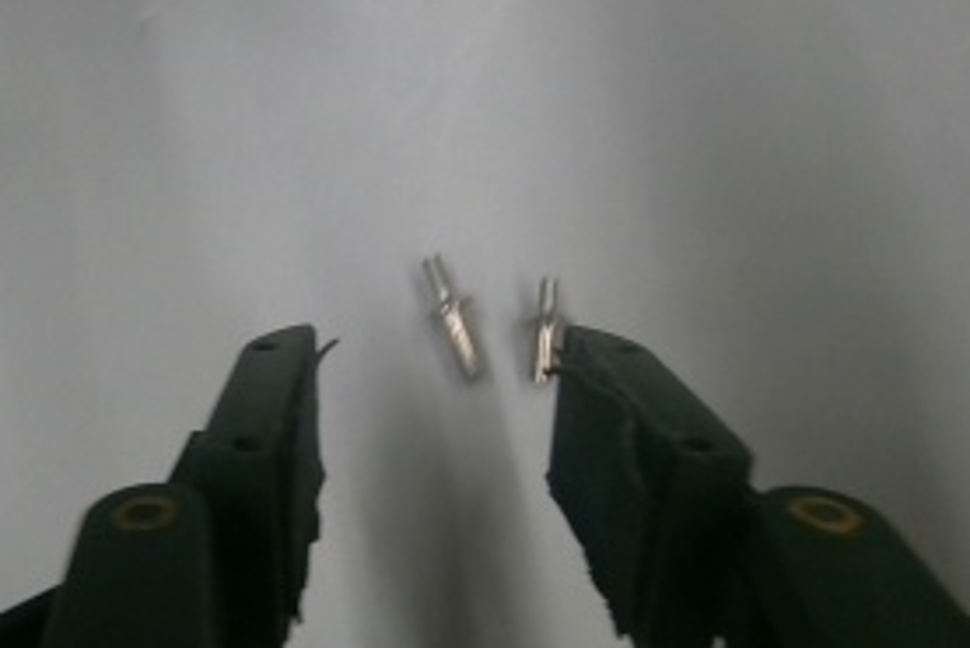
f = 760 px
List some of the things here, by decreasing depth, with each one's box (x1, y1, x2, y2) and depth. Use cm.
small silver metal pin: [424, 256, 483, 382], 13.5 cm
small silver metal pin: [532, 277, 567, 385], 13.3 cm

